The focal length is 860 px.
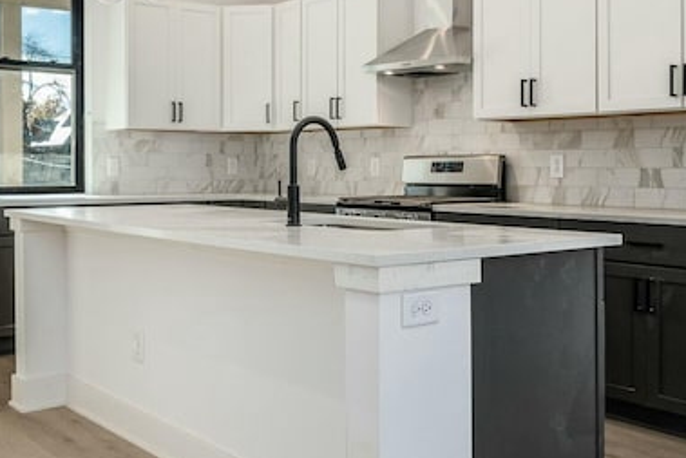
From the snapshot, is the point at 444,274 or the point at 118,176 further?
the point at 118,176

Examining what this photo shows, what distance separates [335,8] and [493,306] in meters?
3.63

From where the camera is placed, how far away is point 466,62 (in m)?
4.73

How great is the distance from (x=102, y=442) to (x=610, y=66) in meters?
2.80

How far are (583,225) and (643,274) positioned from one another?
346 millimetres

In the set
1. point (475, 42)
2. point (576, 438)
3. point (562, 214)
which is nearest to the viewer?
point (576, 438)

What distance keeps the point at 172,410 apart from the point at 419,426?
136cm

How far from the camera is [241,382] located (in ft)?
9.36

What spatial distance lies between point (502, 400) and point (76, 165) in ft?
13.9

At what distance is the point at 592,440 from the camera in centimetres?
260

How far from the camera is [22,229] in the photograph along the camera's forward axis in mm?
3832

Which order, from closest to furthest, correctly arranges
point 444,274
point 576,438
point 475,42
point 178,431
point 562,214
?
point 444,274 < point 576,438 < point 178,431 < point 562,214 < point 475,42

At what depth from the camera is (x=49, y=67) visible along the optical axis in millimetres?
5652

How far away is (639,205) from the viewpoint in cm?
432

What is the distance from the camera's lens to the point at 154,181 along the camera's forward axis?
6.15 m

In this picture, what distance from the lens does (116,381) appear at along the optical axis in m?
3.57

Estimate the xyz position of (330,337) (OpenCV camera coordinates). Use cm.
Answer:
(-4, 31, 250)

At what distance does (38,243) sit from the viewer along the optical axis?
152 inches

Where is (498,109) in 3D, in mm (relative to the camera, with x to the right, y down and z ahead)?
(815, -631, 4601)

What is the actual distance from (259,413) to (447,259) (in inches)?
38.2

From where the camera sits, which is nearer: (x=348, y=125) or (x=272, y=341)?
(x=272, y=341)

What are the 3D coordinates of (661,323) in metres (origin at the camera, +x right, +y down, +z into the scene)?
(1.27, 0.37, 3.61)

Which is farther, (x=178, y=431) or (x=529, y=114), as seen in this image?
(x=529, y=114)
